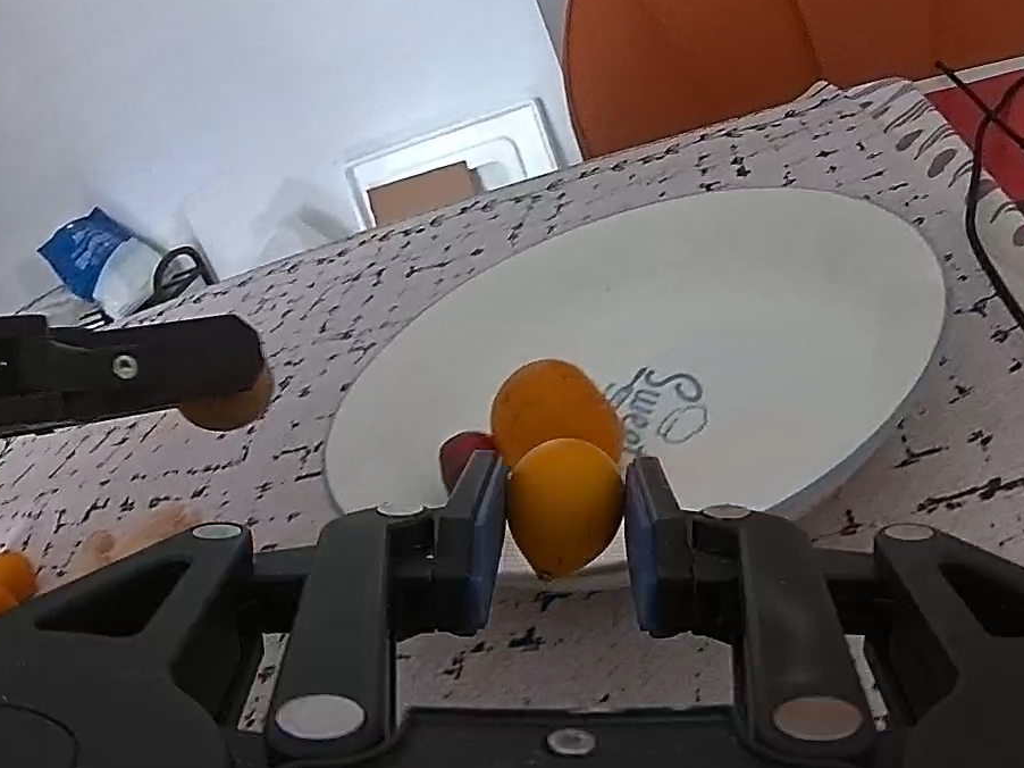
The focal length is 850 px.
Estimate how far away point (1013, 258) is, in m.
0.276
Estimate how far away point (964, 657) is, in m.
0.061
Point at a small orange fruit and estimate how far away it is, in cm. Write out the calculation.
Pixel: (562, 486)
Endpoints: (565, 439), (565, 575)
Apparent size = 575 - 439 = 136 px
Actual size ~ 2.1 cm
Distance from the camera = focal length * actual size / apparent size = 850 * 2.1 / 136 = 13.1 cm
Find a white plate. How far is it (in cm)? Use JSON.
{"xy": [758, 333], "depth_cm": 29.5}
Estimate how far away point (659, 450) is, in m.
0.263
